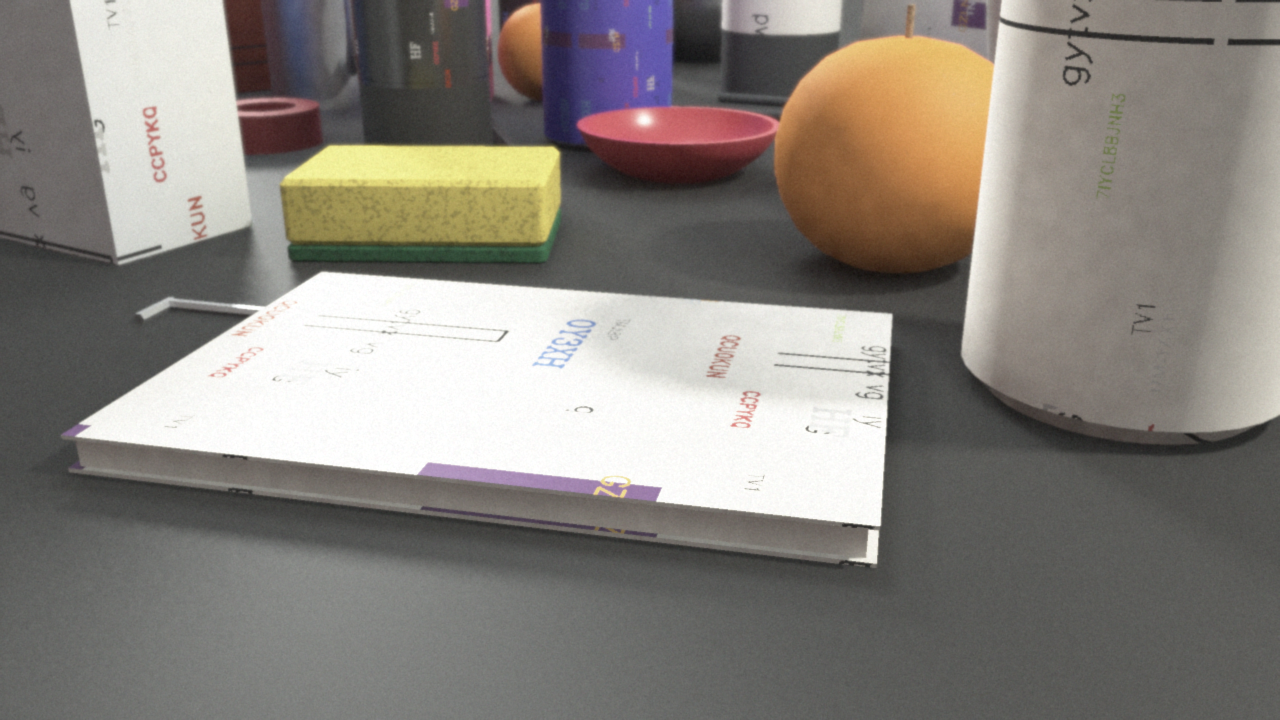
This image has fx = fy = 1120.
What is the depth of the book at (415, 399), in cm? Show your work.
Physical size ≈ 17.4 cm
Opposite edges: (155, 376), (884, 441)
Size in the image = √((884 − 155)² + (441 − 376)²) = 732 px
Depth = focal length × physical size ÷ size in the image = 1120 × 17.4 ÷ 732 = 26.6 cm
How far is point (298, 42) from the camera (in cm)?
66.4
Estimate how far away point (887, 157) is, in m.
0.335
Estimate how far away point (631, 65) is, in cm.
54.2
